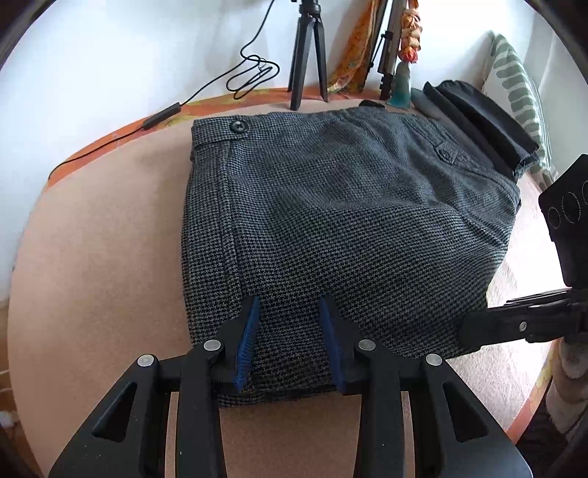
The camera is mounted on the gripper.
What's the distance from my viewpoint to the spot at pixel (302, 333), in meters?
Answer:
Around 0.115 m.
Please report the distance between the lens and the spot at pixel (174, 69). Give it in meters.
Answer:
Around 0.259 m.
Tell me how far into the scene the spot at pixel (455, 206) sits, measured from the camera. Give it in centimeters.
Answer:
Around 17.2 cm.
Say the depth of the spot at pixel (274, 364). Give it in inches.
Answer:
Around 4.1 in.
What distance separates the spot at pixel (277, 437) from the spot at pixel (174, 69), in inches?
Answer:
Around 18.9 in.
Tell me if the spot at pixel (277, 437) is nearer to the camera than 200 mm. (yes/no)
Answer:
Yes.
